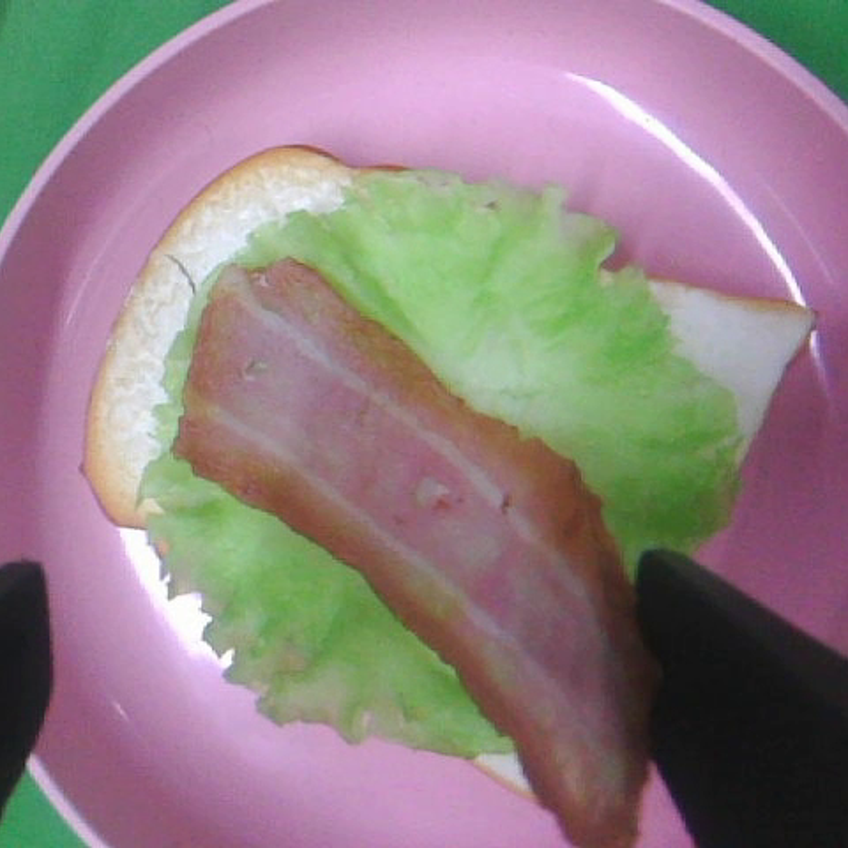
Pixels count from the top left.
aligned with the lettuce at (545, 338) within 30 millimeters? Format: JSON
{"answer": false}
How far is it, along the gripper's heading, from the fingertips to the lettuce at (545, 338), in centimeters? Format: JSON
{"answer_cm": 7.0}
